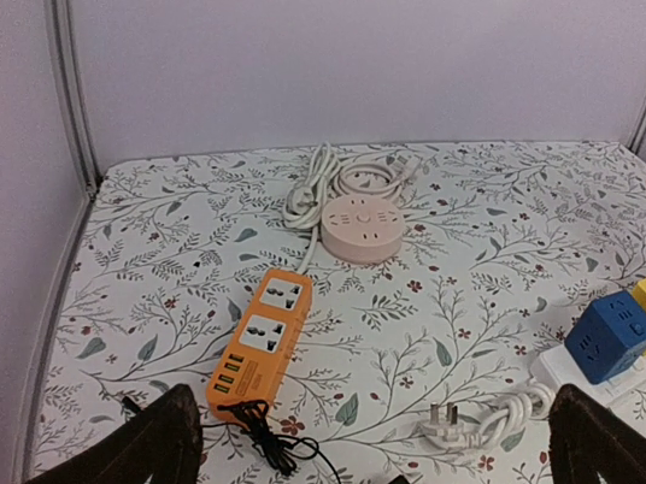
If the blue cube at (614,330) and the orange power strip swapped places, which way would the blue cube at (614,330) have to move across the image, left or right?
left
Does the blue cube at (614,330) sit sideways between the orange power strip and the image's left edge?
no
